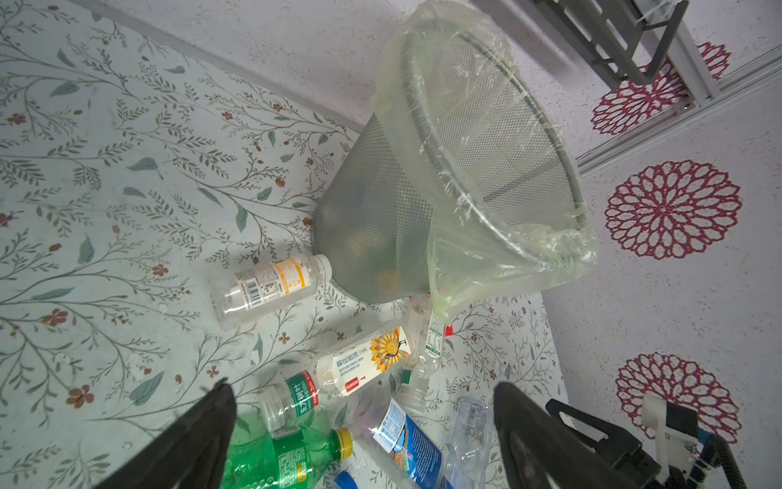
Question: Please state whether the barcode bottle at 253,292 is down or up from the green bottle at 289,457 in the image frame.
Answer: up

Question: Seen in this image, does the green bottle at 289,457 lie left or right of the gripper?
Answer: left

Question: In the frame, are the jaws right or left of the barcode bottle at 253,292?
Answer: right

